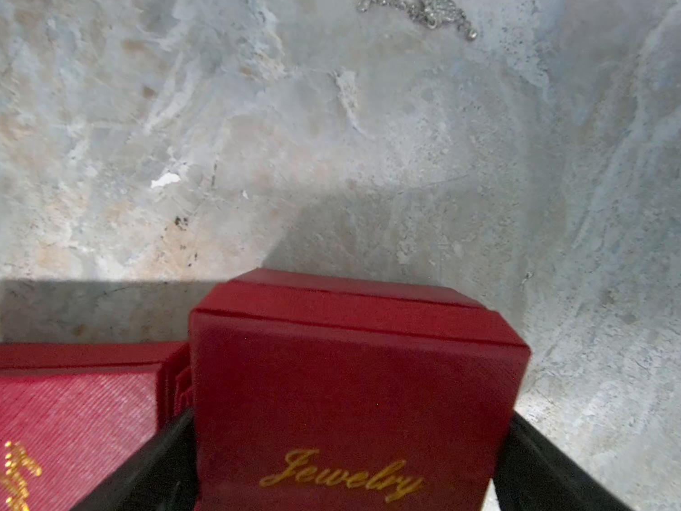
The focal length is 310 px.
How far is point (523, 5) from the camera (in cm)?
12.6
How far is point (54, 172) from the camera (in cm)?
11.8
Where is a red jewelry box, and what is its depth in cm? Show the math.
Location: (357, 382)
Edges: (194, 397), (515, 397)
Size in pixels = 515 - 194 = 321 px
True size ≈ 8.4 cm
Depth = focal length * true size / size in pixels = 310 * 8.4 / 321 = 8.1 cm
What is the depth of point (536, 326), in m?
0.131
